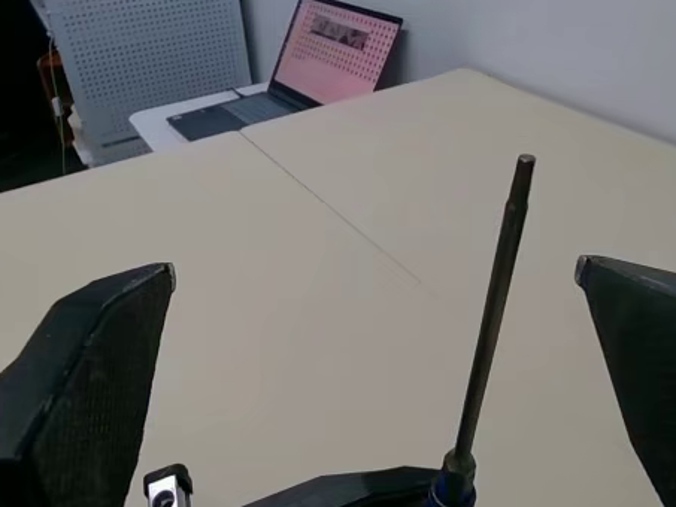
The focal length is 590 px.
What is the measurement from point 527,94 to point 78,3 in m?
1.024

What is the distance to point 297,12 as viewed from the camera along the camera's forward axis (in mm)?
1152

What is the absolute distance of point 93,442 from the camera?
2.74 inches

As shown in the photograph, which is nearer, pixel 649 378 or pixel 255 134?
pixel 649 378

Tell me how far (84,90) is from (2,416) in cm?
148.5

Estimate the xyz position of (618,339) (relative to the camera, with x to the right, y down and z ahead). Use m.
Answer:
(0.043, 0.013, 0.092)

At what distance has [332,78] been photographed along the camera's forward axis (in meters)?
1.047

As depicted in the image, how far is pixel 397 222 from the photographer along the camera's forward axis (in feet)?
1.767

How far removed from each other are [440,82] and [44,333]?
0.815 m

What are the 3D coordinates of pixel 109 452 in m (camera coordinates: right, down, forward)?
(-0.030, 0.026, 0.075)

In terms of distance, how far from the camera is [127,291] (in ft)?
0.268

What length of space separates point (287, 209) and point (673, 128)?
0.440m

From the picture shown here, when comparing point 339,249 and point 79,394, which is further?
point 339,249

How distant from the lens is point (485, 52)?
839 mm

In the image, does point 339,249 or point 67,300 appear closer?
point 67,300

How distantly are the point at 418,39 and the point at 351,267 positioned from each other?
587 mm

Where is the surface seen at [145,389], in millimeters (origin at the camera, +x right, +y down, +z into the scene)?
(-30, 21, 91)

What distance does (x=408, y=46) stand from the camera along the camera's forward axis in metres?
0.961

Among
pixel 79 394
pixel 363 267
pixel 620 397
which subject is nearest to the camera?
pixel 79 394

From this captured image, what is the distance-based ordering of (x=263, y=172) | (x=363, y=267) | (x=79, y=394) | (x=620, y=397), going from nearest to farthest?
(x=79, y=394) → (x=620, y=397) → (x=363, y=267) → (x=263, y=172)

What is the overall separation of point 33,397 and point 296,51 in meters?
1.170

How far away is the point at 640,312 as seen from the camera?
8.6 cm

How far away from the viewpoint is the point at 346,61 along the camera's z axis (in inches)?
40.03
